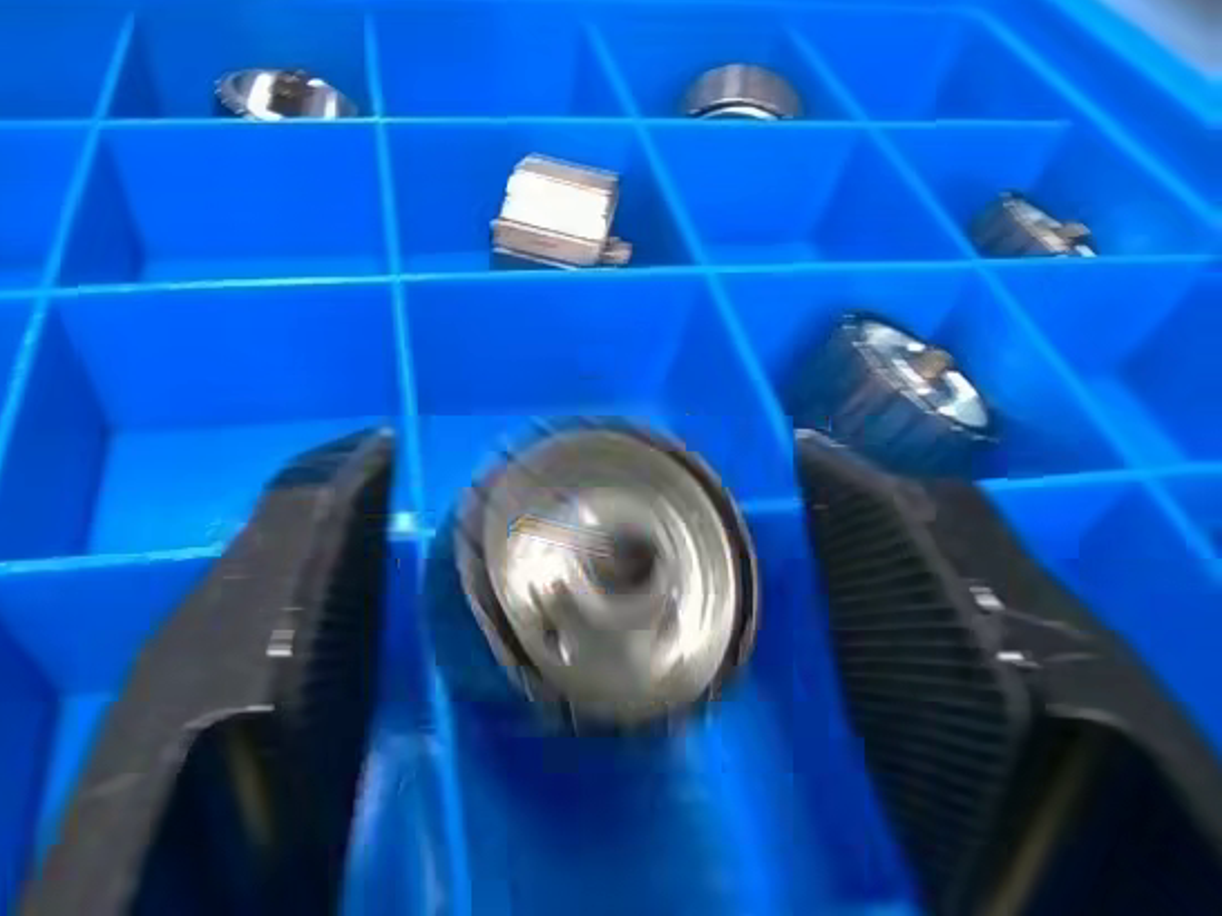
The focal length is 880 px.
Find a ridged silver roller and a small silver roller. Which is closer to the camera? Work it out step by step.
Ridged silver roller: at (876, 389), depth ~ 15.2 cm
Small silver roller: at (738, 90), depth ~ 20.6 cm
Comparison: 15.2 < 20.6
Answer: ridged silver roller
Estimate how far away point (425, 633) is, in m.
0.105
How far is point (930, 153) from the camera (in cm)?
20.5
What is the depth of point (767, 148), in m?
0.197
